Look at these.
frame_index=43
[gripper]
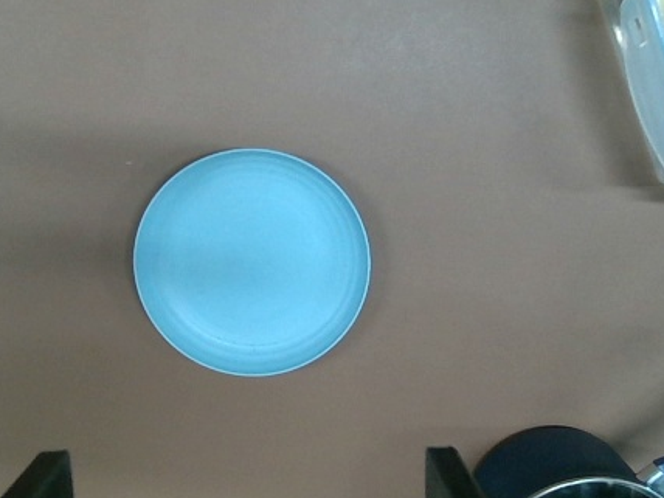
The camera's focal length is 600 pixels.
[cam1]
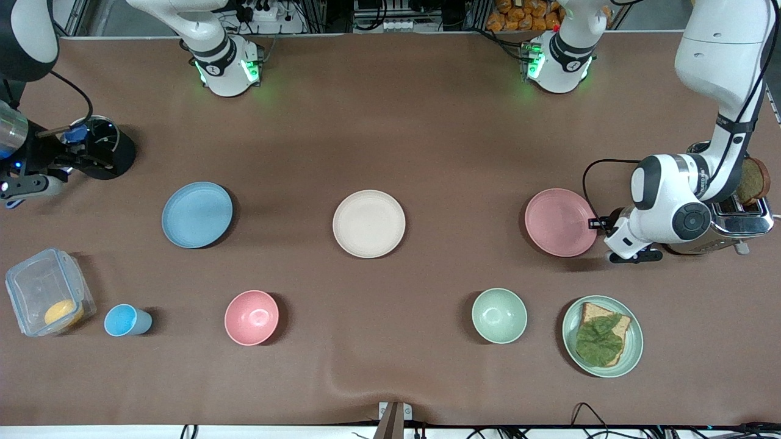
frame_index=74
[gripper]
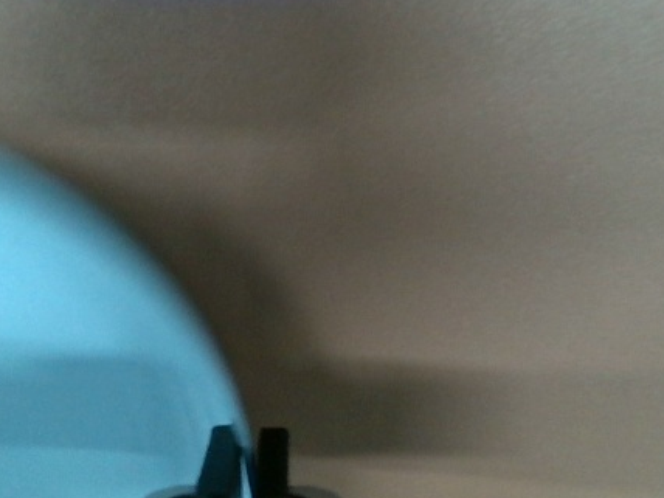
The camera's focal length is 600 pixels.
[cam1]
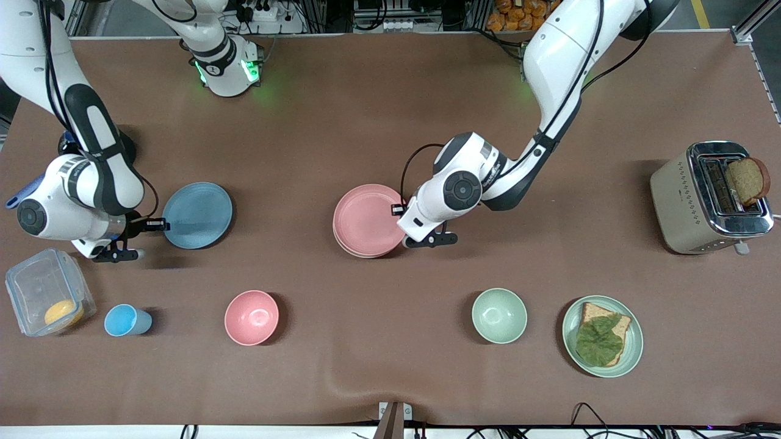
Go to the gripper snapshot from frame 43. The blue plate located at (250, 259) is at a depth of 52.0cm.
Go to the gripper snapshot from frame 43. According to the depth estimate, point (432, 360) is 55.9cm from the camera.
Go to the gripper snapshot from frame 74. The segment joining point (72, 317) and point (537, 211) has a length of 12.3cm.
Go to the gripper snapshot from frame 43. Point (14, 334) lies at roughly 52.7cm from the camera.
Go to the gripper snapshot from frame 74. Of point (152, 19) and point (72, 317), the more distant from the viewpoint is point (72, 317).
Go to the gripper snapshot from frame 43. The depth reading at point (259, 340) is 53.6cm.
